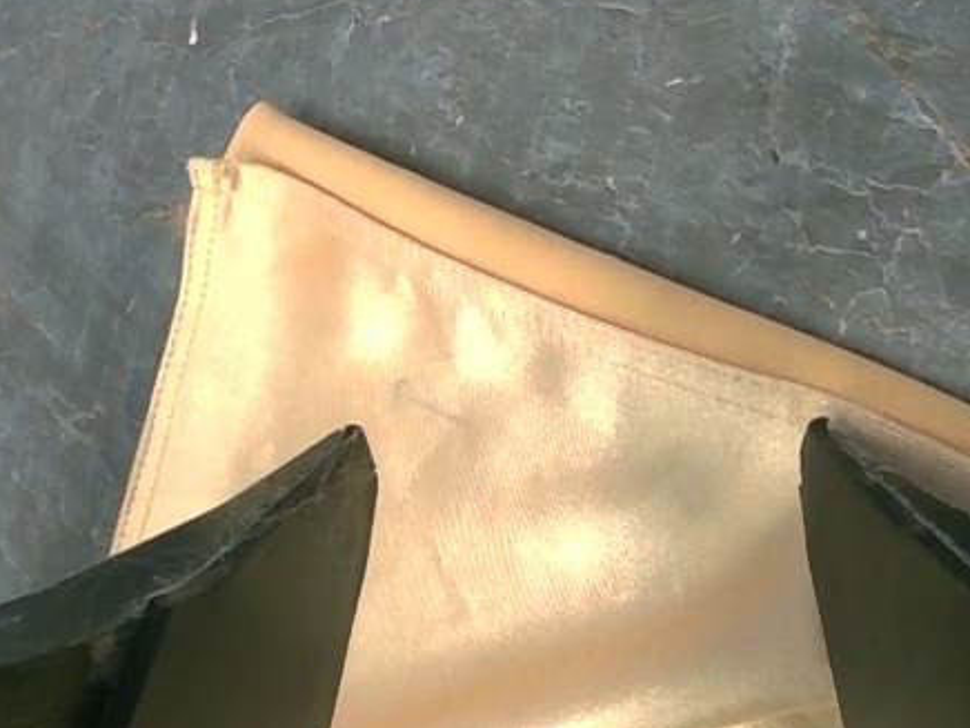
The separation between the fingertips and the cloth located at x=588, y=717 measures 6 centimeters.
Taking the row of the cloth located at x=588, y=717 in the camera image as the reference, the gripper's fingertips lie above it.
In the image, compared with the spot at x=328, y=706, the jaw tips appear higher.
